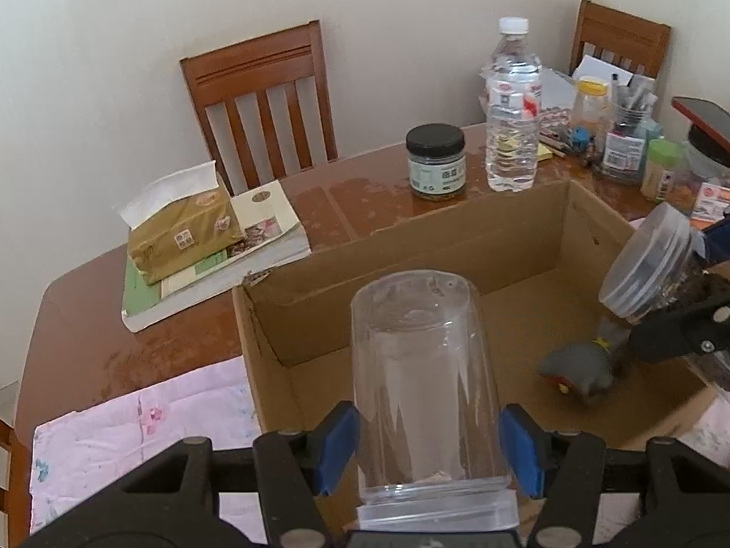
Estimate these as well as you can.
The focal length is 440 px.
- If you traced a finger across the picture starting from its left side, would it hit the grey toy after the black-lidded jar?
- Yes
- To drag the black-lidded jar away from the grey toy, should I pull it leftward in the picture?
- Yes
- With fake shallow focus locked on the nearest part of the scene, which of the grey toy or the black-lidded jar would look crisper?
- The grey toy
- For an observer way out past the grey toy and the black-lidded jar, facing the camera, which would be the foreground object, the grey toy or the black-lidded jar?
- The black-lidded jar
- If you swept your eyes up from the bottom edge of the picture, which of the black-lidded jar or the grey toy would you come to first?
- The grey toy
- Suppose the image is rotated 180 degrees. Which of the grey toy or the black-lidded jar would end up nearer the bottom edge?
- The black-lidded jar
